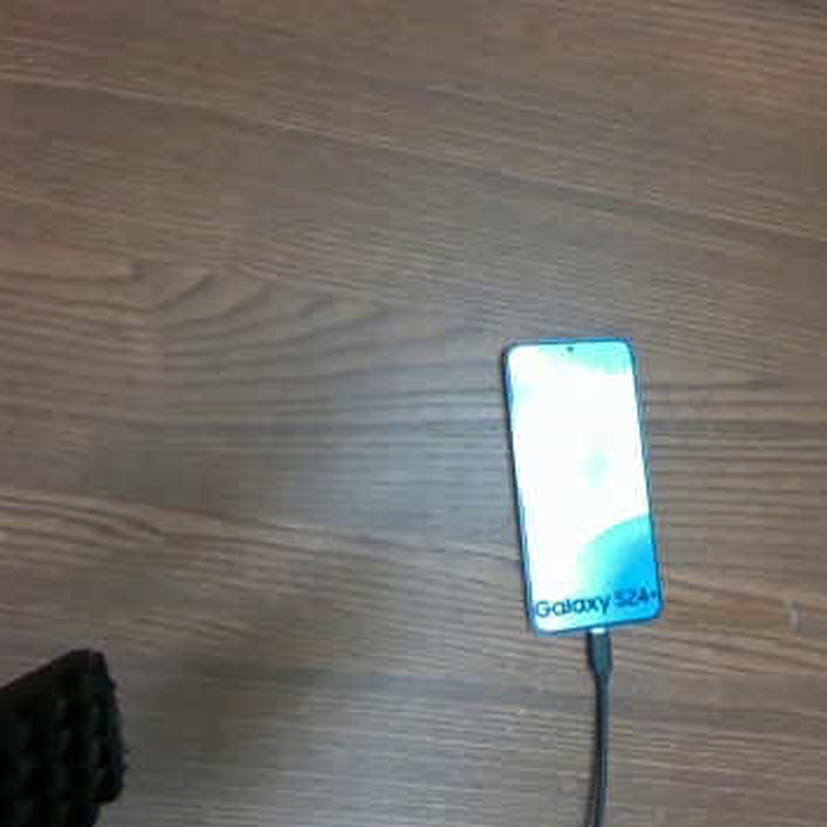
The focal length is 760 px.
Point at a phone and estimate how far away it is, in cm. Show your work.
Position in the image: (568, 376)
Endpoints: (567, 341), (597, 625)
Size in pixels = √((597 − 567)² + (625 − 341)²) = 286 px
Actual size ≈ 15.5 cm
Depth = focal length × actual size / size in pixels = 760 × 15.5 / 286 = 41.2 cm
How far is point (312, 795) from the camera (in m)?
0.378
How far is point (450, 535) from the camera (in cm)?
40.6
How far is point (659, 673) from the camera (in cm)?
42.2
